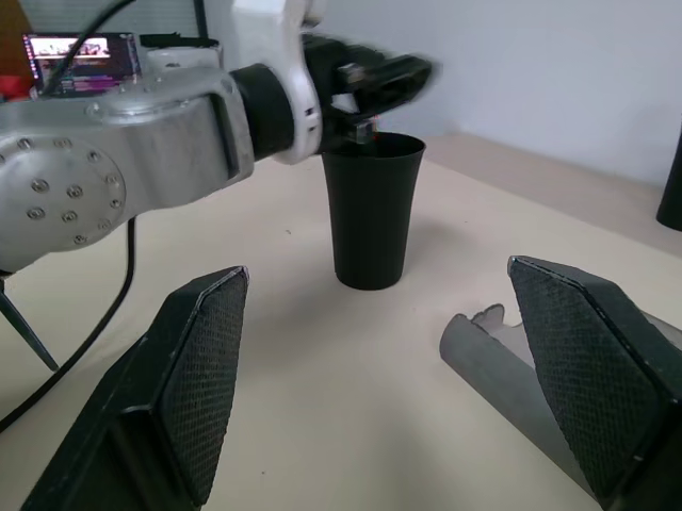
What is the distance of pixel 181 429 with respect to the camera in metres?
0.06

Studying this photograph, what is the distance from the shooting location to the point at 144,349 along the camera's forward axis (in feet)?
0.21

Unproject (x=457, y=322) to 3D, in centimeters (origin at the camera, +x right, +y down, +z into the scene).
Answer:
(7.4, 4.1, 25.4)

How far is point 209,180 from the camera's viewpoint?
20.9 cm

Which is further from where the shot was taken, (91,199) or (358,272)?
(358,272)

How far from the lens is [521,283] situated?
98 millimetres

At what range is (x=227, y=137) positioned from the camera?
207mm

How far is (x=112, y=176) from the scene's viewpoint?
185mm

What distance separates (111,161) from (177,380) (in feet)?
0.50

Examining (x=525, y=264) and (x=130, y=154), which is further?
(x=130, y=154)

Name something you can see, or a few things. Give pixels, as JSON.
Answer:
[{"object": "cup", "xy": [372, 208]}]

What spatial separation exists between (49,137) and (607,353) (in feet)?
0.65

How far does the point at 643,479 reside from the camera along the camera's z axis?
6.1 cm

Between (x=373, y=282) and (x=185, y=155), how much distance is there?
207 mm

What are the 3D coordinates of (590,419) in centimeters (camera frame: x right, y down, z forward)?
(4.3, 2.8, 7.0)

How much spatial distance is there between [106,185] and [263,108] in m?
0.09

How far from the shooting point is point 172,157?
191mm

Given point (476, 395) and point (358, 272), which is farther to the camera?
point (358, 272)
